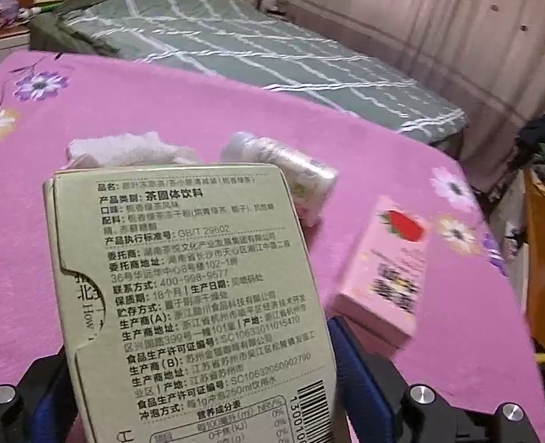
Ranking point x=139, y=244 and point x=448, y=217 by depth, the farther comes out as point x=448, y=217.
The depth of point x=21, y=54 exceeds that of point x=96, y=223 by 27 centimetres.
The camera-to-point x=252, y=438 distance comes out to 8 centimetres.
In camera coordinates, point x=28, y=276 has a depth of 16 centimetres.
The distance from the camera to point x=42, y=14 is 138 centimetres.
